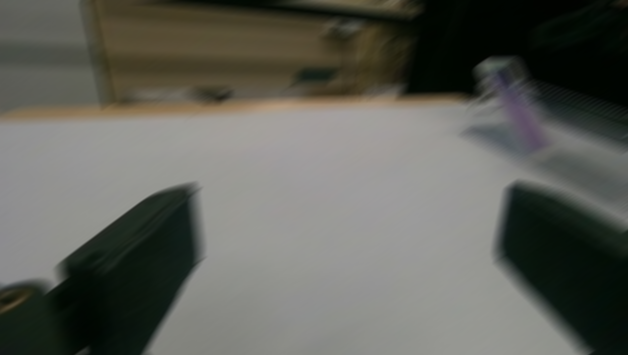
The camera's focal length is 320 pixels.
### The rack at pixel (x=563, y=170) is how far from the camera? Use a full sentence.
The picture puts the rack at pixel (x=563, y=170) at a depth of 15.2 inches.

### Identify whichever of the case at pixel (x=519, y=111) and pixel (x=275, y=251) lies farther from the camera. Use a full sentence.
Checking the case at pixel (x=519, y=111) against pixel (x=275, y=251), the farther from the camera turns out to be the case at pixel (x=519, y=111).

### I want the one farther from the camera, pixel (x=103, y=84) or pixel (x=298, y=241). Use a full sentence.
Checking pixel (x=103, y=84) against pixel (x=298, y=241), the farther from the camera turns out to be pixel (x=103, y=84).

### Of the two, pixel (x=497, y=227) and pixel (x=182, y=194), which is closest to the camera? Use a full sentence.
Pixel (x=497, y=227) and pixel (x=182, y=194) differ in depth, and the closer of them is pixel (x=182, y=194).

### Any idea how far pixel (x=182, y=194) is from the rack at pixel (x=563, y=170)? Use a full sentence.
The segment joining pixel (x=182, y=194) and the rack at pixel (x=563, y=170) has a length of 17.8 inches.

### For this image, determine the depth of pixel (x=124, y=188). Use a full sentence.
Looking through the camera, pixel (x=124, y=188) is about 10.0 inches away.

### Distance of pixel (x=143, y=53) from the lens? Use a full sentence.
In this image, the depth of pixel (x=143, y=53) is roughly 48.4 inches.

